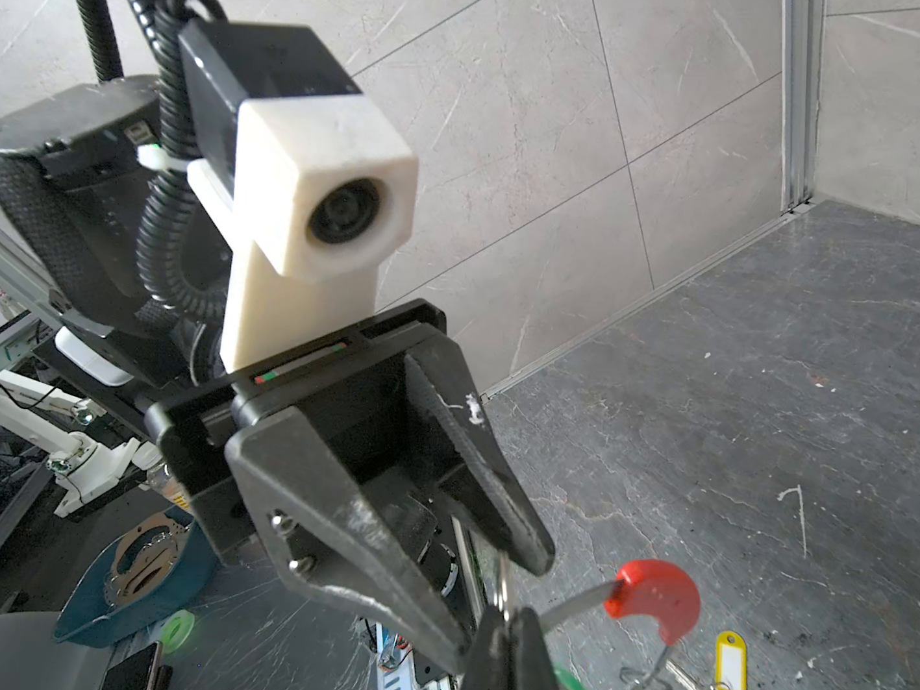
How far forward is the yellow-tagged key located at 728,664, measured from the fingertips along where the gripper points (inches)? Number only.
6.1
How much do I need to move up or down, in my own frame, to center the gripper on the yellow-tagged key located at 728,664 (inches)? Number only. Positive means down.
10.6
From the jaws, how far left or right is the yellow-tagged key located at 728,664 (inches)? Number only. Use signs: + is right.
7.1
